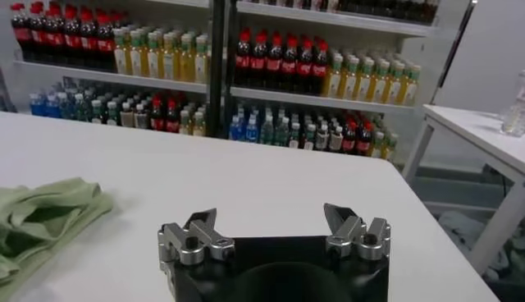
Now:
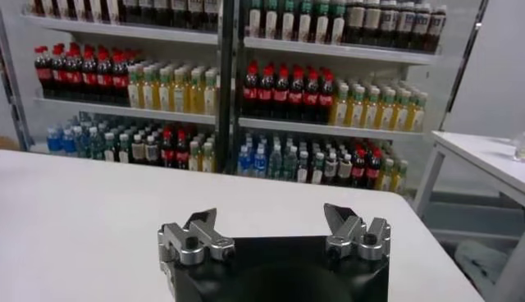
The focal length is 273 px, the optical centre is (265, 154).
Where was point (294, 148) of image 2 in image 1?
[286, 120]
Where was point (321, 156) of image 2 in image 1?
[313, 128]
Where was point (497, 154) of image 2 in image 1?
[485, 128]
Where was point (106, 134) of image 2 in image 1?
[93, 102]
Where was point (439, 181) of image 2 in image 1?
[426, 156]
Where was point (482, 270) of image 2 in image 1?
[461, 238]
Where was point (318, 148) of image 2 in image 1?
[310, 120]
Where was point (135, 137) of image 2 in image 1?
[124, 105]
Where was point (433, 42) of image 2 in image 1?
[430, 12]
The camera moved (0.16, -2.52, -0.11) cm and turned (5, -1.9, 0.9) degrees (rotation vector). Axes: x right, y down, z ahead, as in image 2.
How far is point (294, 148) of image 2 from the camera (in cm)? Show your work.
In image 1: (286, 120)
Lens distortion: small
With the camera's turn undone = (286, 120) rotated by (-5, 1.9, -0.9) degrees = (295, 144)
Disparity in y = 144 - 148 = -4 px, too small to triangulate
Estimated depth: about 135.0 cm
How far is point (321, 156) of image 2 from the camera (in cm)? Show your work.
In image 1: (313, 128)
Lens distortion: small
With the camera's turn undone = (313, 128) rotated by (-5, 1.9, -0.9) degrees = (322, 151)
Disparity in y = 151 - 156 = -5 px, too small to triangulate
Estimated depth: about 135.2 cm
